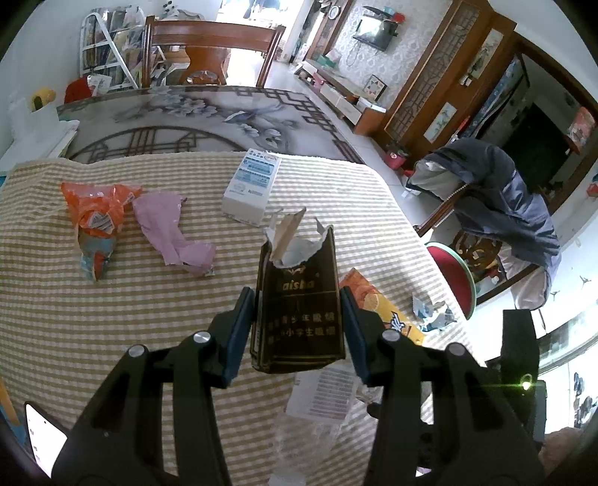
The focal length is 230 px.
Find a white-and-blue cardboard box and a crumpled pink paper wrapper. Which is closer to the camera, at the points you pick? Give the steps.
White-and-blue cardboard box: at (250, 187), depth ~ 27.0 cm
Crumpled pink paper wrapper: at (168, 232), depth ~ 19.1 cm
Compare the depths: 19.1 < 27.0
Closer to the camera: crumpled pink paper wrapper
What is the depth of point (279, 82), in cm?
280.4
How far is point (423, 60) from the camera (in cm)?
163.5
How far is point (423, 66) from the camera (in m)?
1.671
